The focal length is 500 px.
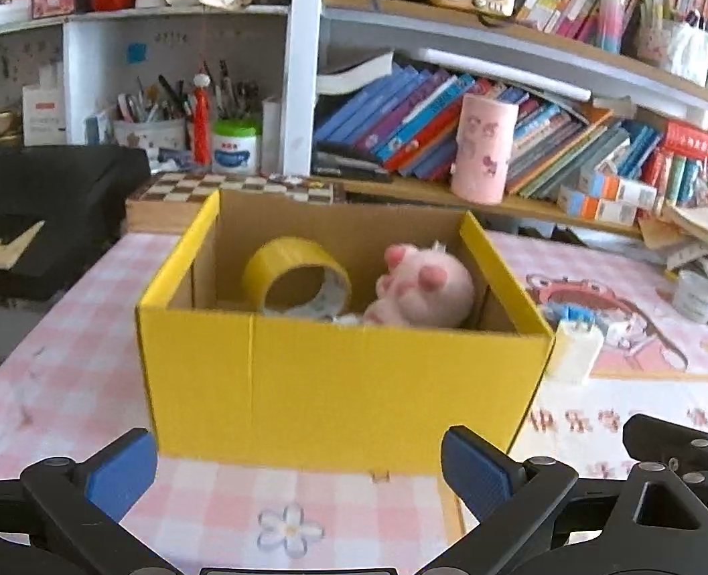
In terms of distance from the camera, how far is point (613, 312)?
55.5 cm

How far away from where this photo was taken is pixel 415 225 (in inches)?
17.82

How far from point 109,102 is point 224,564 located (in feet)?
3.011

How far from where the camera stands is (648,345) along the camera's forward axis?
0.519 meters

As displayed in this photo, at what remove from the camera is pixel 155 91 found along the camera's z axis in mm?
848

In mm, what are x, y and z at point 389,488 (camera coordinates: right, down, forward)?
(25, 130, 308)

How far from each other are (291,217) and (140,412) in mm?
215

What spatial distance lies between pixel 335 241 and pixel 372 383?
207 mm

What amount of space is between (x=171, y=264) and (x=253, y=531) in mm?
171

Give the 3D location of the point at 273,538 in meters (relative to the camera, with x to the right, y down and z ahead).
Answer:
(-0.044, 0.146, 0.262)

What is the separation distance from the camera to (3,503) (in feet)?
0.227

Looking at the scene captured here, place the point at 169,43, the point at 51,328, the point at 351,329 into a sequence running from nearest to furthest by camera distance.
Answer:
the point at 351,329 < the point at 51,328 < the point at 169,43

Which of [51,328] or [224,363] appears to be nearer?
[224,363]

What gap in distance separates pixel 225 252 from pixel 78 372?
6.87 inches

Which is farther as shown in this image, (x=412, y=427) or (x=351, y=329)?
(x=412, y=427)

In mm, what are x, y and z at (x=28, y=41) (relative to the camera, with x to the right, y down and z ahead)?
(-720, -578, 860)

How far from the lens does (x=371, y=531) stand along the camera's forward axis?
0.904ft

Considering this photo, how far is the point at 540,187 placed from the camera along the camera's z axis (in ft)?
2.708

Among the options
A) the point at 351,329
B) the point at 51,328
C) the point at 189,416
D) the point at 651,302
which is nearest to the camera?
the point at 351,329

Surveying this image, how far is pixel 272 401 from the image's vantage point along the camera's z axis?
0.919 feet

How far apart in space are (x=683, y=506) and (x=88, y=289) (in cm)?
52.8

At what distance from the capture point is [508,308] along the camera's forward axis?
1.097ft

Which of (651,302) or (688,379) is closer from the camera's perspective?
(688,379)
